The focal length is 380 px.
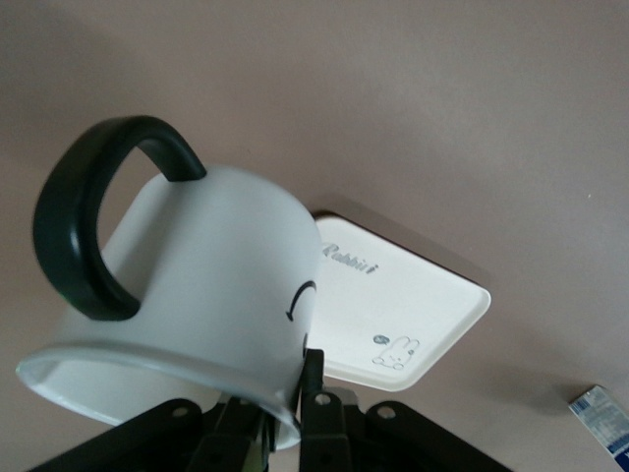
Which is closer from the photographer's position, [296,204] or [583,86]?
[296,204]

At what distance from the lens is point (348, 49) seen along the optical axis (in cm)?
33.0

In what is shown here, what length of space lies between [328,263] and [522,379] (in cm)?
47.0

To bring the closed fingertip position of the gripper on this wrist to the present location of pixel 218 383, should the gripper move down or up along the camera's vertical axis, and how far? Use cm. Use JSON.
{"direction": "up", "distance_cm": 2.3}

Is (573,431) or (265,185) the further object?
(573,431)

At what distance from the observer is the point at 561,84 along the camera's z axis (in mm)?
385

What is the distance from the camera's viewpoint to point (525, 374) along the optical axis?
2.176 ft

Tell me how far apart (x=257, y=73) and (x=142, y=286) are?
0.869ft

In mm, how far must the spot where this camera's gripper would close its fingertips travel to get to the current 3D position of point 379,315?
359

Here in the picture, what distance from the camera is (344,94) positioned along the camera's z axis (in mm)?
349

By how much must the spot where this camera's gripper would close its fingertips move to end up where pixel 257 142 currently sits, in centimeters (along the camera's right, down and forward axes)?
(-4.7, -15.4, 19.3)

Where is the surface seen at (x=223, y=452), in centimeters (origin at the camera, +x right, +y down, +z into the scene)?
(-2.2, 4.9, 8.7)

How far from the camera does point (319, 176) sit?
0.388m

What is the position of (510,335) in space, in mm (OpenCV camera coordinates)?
(303, 150, 594)

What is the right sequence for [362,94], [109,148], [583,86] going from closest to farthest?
[109,148], [362,94], [583,86]

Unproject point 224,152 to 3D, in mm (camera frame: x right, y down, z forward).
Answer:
(-87, -82, 356)

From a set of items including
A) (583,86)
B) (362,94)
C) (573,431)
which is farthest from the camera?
(573,431)

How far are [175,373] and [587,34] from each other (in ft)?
1.506

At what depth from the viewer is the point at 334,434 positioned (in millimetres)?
96

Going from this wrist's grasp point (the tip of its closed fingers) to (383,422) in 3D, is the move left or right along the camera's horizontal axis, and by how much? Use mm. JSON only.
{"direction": "right", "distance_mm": 29}

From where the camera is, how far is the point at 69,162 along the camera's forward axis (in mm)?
93

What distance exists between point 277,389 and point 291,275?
41 mm

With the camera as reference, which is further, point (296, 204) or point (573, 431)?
point (573, 431)

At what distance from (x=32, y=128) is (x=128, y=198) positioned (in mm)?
90

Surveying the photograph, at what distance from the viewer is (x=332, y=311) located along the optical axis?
1.605ft

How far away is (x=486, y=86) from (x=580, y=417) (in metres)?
0.692

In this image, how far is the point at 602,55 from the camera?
0.377 metres
